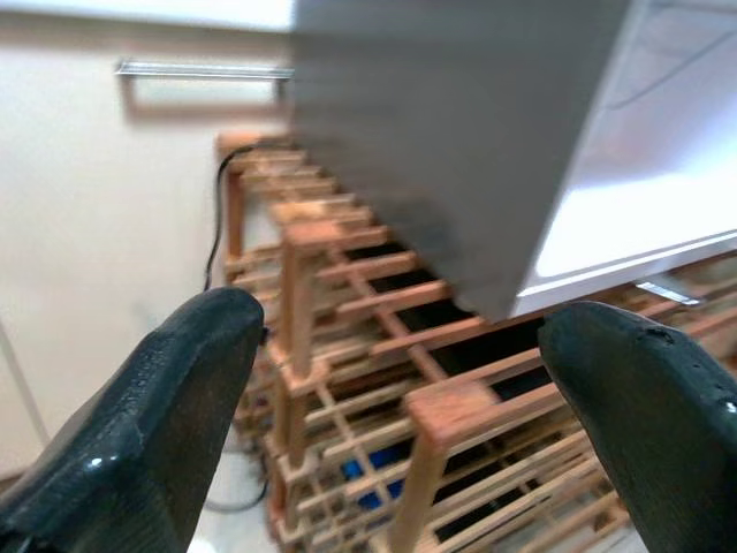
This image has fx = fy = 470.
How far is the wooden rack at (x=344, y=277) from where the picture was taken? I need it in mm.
About 380 millimetres from the camera.
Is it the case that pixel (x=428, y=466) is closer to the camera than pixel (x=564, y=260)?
yes
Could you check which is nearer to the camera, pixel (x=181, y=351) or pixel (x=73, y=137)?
Pixel (x=181, y=351).
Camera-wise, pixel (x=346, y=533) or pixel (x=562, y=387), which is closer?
Pixel (x=562, y=387).
